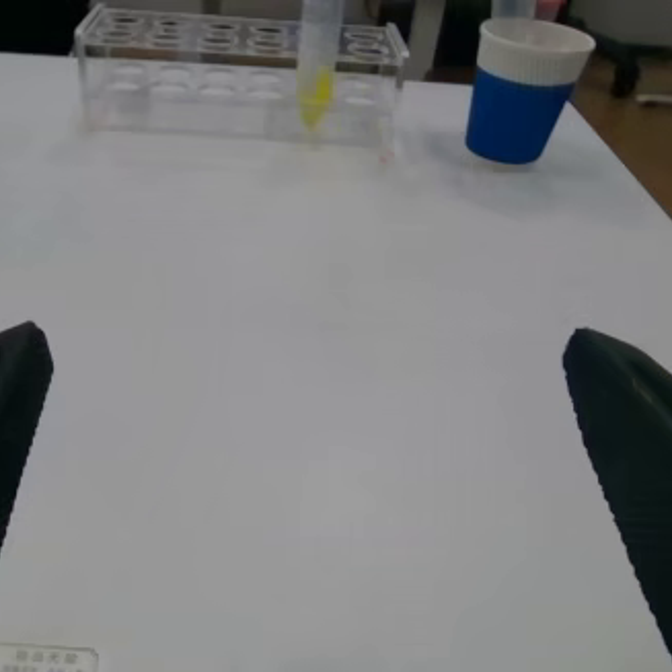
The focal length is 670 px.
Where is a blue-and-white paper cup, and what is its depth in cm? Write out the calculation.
Position in the image: (535, 52)
Edges: (475, 85), (569, 98)
Size in pixels = sqrt((569 - 475)^2 + (98 - 85)^2) = 95 px
Physical size ≈ 6.5 cm
Depth = focal length * physical size / size in pixels = 670 * 6.5 / 95 = 45.8 cm
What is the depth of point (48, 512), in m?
0.26
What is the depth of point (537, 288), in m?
0.39
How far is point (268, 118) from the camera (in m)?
0.52
